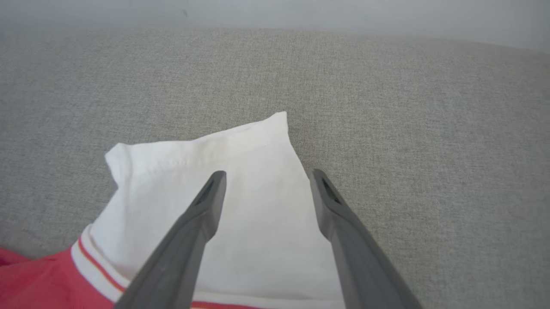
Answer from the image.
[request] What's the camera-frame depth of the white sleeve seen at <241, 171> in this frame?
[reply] 138 mm
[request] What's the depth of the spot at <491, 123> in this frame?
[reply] 166 mm
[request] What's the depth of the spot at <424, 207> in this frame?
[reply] 135 mm
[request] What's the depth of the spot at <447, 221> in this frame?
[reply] 132 mm
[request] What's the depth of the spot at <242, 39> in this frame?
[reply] 198 mm
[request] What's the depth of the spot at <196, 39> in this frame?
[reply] 198 mm
